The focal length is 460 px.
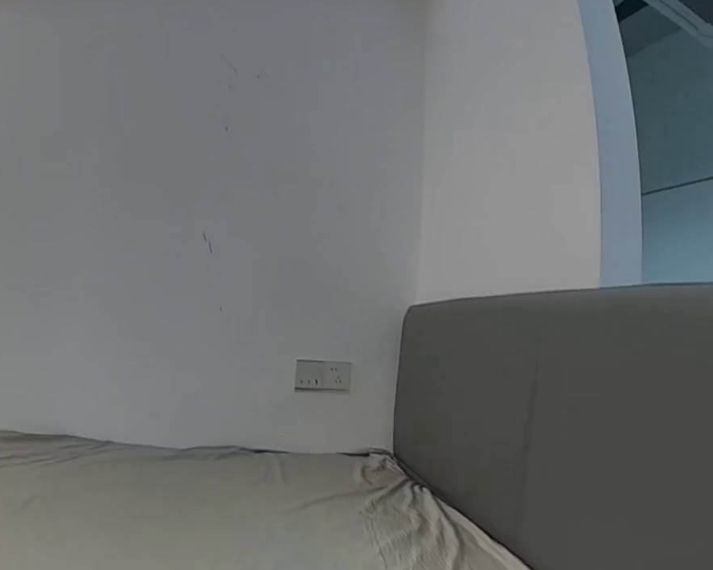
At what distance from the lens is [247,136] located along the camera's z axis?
4.664 feet

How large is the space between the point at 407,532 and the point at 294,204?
3.339 feet

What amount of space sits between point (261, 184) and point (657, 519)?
132.6 cm

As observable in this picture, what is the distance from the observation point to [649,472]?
46.6cm

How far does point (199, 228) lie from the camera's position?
1.355 metres

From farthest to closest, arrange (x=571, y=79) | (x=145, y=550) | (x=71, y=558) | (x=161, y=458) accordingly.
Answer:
1. (x=161, y=458)
2. (x=571, y=79)
3. (x=145, y=550)
4. (x=71, y=558)

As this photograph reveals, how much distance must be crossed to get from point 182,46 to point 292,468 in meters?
1.432

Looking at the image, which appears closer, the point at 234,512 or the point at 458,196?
the point at 234,512

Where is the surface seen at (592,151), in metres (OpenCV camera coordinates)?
(0.427, -0.262, 0.760)

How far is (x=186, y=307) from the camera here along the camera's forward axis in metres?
1.320

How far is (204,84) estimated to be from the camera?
4.611 feet

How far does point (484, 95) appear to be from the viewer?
3.853ft

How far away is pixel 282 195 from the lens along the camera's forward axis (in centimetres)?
142.9

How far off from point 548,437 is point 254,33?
1533 mm

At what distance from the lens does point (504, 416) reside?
32.09 inches

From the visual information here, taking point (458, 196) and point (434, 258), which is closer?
point (458, 196)

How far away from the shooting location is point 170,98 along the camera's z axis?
137.3 centimetres

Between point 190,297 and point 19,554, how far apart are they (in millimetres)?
911

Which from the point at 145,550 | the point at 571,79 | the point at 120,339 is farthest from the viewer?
the point at 120,339

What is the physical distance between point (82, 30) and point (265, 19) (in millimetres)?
655

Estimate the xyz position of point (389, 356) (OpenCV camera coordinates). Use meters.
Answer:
(0.108, 0.229, 1.458)

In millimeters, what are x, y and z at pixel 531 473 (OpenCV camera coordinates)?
(306, 304, 694)

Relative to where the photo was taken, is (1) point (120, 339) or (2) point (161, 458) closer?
(2) point (161, 458)
